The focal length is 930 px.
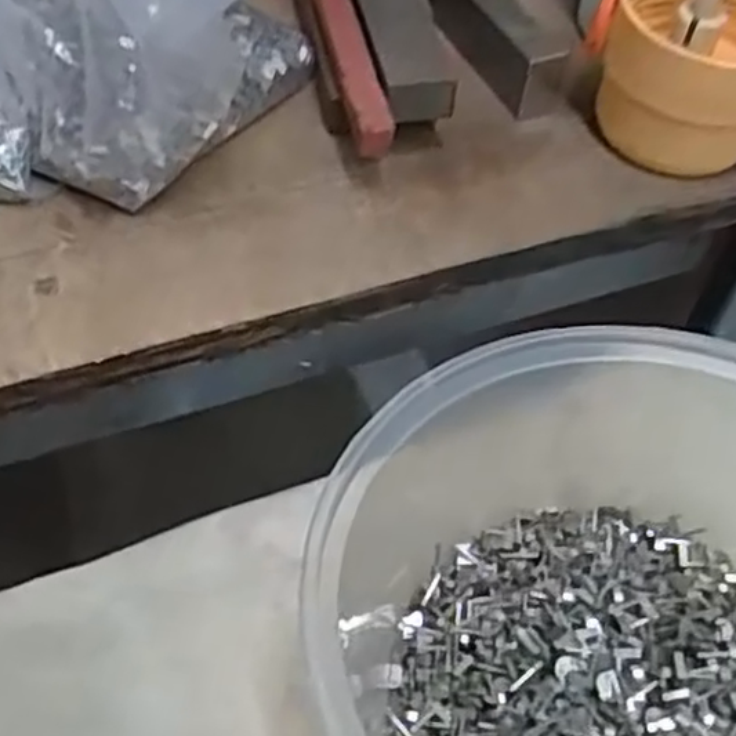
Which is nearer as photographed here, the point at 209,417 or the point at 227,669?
the point at 227,669

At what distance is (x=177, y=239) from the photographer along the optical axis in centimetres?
29.8

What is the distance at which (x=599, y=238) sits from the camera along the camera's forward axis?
1.035ft

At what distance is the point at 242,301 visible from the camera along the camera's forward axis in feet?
0.92

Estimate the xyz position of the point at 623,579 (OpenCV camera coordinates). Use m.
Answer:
(0.063, 0.052, 0.231)

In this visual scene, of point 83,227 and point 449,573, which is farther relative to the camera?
point 83,227

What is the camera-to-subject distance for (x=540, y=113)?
345mm

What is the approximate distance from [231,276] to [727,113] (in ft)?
0.56

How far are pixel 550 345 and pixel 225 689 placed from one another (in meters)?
0.12

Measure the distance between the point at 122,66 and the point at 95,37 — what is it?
0.01m

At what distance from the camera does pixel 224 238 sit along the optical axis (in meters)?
0.30

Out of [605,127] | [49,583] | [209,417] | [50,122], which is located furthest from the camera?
[209,417]

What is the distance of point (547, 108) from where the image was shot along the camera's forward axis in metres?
0.34

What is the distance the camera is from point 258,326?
0.28 m

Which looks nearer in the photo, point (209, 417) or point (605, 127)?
point (605, 127)

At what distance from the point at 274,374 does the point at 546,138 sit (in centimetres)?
13.0

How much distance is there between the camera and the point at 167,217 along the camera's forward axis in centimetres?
30.6

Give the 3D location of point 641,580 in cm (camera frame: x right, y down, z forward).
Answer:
(6.8, 5.3, 23.3)

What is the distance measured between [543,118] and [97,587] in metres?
0.23

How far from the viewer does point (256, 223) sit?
0.30 m

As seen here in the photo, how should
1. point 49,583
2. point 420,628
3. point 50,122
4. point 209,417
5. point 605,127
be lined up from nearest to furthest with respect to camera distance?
point 420,628 < point 49,583 < point 50,122 < point 605,127 < point 209,417

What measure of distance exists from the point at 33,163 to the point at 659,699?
0.25 metres

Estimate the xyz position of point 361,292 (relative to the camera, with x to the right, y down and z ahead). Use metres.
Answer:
(-0.002, -0.024, 0.291)
